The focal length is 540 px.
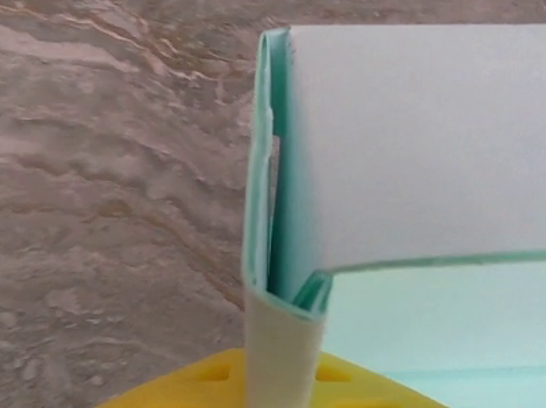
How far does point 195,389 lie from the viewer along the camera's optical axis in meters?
0.07

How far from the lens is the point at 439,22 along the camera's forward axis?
0.26 meters

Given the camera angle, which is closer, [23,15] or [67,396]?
[67,396]

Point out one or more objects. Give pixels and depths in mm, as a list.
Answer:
- paper box (474, 139): 57 mm

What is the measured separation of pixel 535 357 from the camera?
0.476 ft

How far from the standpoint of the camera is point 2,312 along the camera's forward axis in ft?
0.51

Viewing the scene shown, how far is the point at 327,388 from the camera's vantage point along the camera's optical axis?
0.08 meters

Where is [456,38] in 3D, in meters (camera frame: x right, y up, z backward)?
(0.023, 0.021, -0.067)

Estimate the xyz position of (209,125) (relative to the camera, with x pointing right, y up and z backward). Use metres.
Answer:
(-0.024, 0.030, -0.202)

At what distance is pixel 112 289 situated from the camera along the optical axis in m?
0.16

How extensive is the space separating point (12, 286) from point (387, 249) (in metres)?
0.14

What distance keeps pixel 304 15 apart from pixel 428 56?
19.4 centimetres

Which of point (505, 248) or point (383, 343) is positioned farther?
point (383, 343)

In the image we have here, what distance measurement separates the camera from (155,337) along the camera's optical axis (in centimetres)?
15.8

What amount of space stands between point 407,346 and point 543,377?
0.159ft

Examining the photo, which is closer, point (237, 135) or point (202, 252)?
point (202, 252)

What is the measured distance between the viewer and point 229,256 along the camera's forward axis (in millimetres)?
175

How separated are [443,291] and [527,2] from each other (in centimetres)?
23.2
